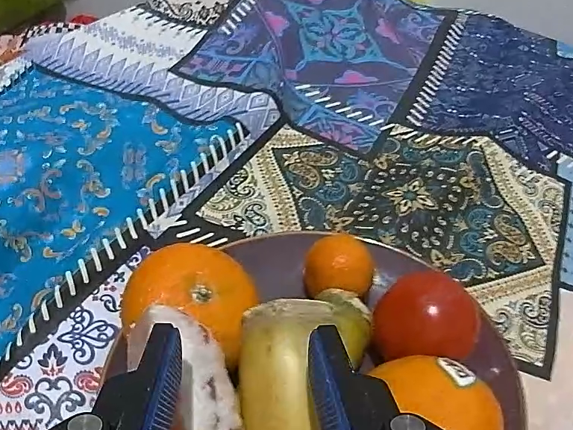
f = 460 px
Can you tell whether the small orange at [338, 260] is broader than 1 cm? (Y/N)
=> Y
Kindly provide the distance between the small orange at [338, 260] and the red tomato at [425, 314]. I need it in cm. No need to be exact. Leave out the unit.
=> 5
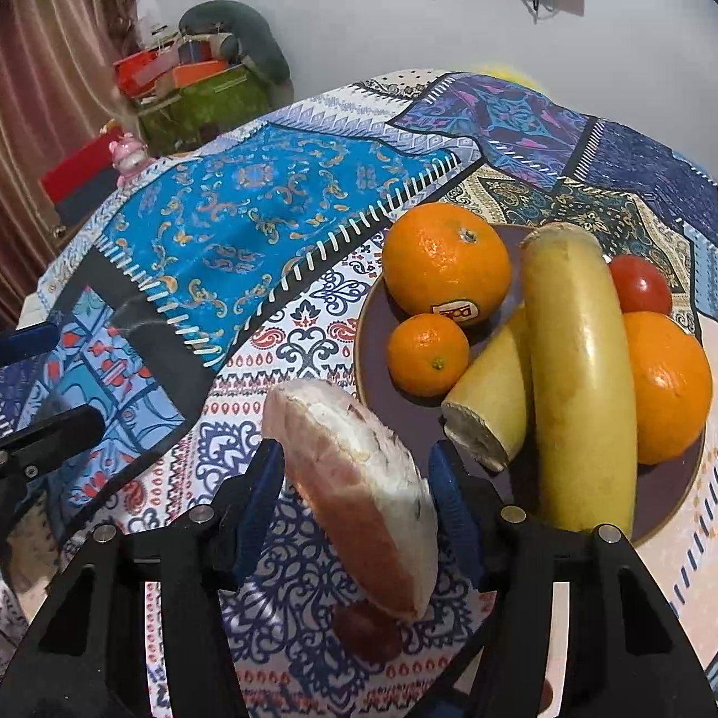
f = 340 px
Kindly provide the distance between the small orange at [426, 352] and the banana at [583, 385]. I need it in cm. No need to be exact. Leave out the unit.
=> 6
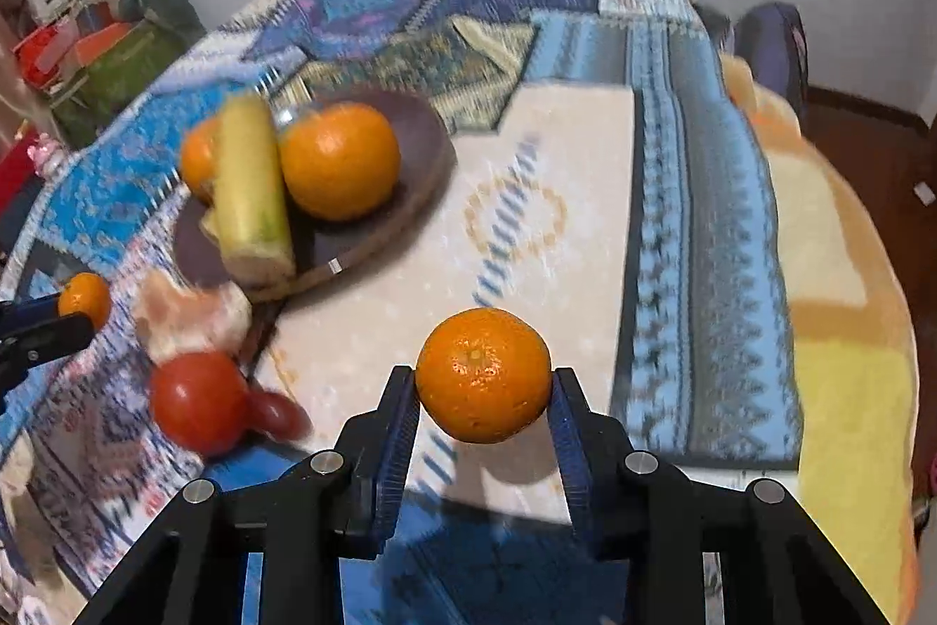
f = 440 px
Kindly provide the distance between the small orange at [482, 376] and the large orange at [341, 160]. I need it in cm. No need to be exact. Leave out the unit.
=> 14
